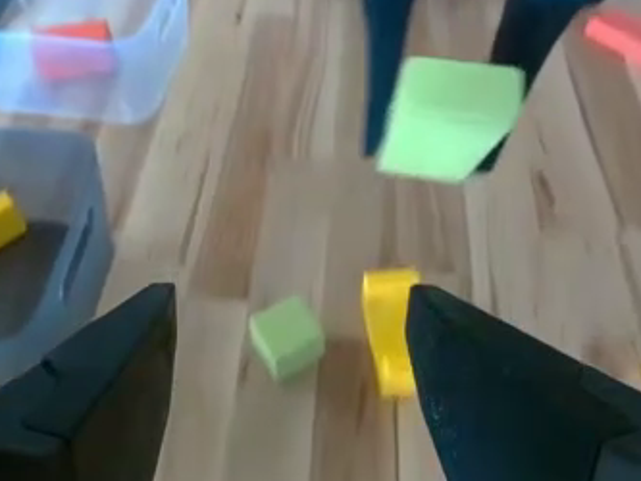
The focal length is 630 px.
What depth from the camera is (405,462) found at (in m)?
0.328

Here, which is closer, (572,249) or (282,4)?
(572,249)

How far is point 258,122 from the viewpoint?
47.1cm

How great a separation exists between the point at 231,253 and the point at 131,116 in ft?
0.490

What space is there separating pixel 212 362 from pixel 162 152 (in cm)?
17.4

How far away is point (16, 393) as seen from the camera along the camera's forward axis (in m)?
0.064

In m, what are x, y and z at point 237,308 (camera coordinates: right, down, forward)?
(-0.051, 0.041, 0.376)

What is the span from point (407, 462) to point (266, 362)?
9.0 cm

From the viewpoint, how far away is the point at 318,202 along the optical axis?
426 mm

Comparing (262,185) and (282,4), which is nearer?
(262,185)

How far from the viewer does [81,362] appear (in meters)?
0.072

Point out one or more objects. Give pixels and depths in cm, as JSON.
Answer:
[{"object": "green cube", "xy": [283, 333], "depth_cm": 33.5}, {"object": "yellow block", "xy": [389, 328], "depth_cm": 35.9}]

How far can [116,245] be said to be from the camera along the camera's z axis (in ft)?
1.315

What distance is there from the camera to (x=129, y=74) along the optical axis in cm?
42.4

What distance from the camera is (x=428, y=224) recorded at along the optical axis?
417 millimetres

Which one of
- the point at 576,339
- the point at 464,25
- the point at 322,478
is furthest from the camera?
the point at 464,25

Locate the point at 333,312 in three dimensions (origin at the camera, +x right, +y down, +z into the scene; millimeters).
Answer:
(7, 42, 377)

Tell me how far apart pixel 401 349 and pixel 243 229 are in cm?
13.2
